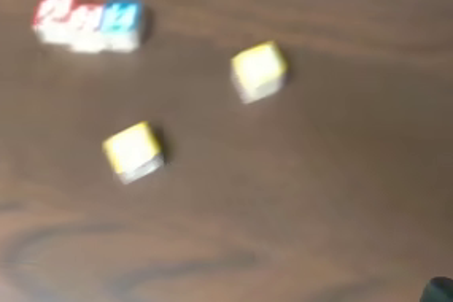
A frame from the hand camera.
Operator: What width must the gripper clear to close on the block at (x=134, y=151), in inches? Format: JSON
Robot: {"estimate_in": 1.5}
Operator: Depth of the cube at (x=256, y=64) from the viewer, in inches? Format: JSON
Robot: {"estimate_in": 16.3}
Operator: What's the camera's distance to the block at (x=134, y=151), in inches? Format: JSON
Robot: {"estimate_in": 15.7}
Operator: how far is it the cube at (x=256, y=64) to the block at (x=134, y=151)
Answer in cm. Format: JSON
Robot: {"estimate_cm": 12.0}
